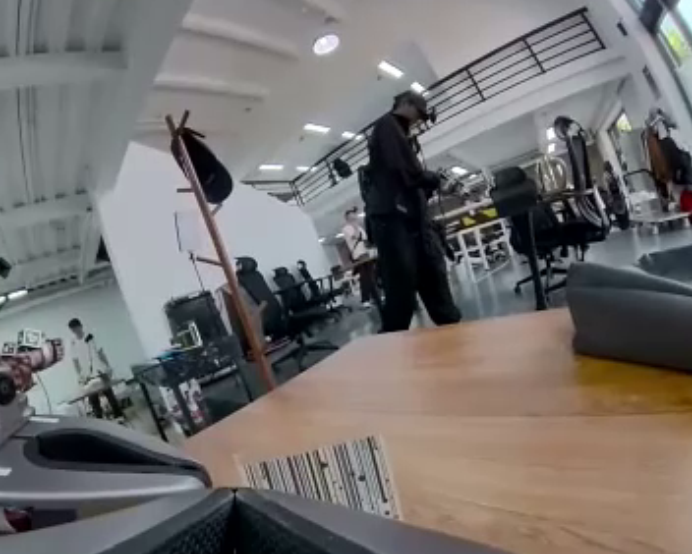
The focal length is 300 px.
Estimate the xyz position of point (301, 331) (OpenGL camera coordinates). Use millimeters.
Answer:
(-408, -514, -2829)

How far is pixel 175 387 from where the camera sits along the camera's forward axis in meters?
1.304

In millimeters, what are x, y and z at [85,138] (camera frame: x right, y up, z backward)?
(-2080, 1353, -1870)

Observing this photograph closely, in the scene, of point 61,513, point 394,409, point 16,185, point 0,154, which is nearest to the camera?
point 61,513

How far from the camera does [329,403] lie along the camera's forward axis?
53.7 centimetres

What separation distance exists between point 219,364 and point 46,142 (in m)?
2.377

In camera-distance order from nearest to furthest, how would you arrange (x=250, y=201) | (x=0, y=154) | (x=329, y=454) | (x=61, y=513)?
1. (x=61, y=513)
2. (x=329, y=454)
3. (x=0, y=154)
4. (x=250, y=201)

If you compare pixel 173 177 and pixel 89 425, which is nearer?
pixel 89 425

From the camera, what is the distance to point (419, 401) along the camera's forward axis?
1.498 ft

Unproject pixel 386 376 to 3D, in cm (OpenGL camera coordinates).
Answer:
(8.9, -19.8, -60.7)

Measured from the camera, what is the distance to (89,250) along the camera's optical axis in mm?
3204

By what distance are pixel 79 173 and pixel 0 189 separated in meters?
0.810

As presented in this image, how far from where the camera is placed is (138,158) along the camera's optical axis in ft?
9.338

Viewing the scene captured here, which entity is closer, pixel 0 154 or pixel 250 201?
pixel 0 154

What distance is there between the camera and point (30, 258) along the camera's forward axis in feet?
9.132

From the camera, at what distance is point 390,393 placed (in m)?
0.514

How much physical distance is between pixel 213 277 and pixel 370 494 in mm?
3229

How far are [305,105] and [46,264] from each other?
18.986 feet

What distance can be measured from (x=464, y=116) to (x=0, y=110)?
6.482m

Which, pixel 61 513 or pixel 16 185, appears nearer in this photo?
pixel 61 513

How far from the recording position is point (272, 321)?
2.673 metres

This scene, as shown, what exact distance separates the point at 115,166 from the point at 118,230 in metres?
0.648

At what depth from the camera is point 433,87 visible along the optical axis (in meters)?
5.871
